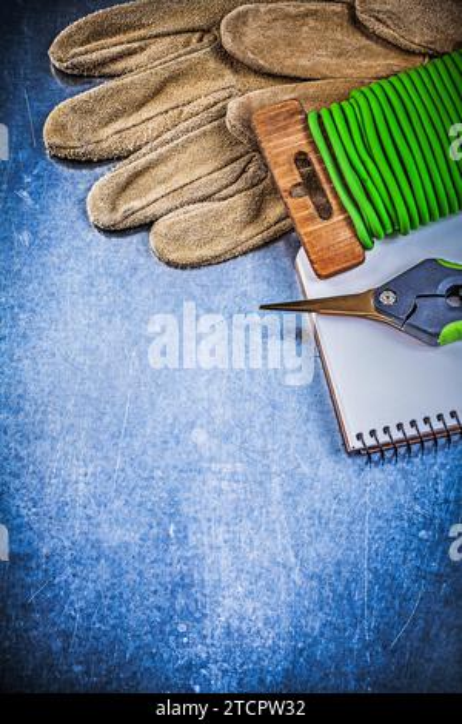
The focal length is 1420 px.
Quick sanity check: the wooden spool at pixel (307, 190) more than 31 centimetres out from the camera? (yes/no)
yes

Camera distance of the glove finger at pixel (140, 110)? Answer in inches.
23.6 inches.

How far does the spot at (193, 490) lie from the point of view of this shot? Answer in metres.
0.563 metres, roughly.

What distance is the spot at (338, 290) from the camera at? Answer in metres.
Looks like 0.571 metres.

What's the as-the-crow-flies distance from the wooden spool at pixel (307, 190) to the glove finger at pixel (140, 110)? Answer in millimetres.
About 80 millimetres, straight-line.

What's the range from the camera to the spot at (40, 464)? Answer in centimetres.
56.7 centimetres, roughly.

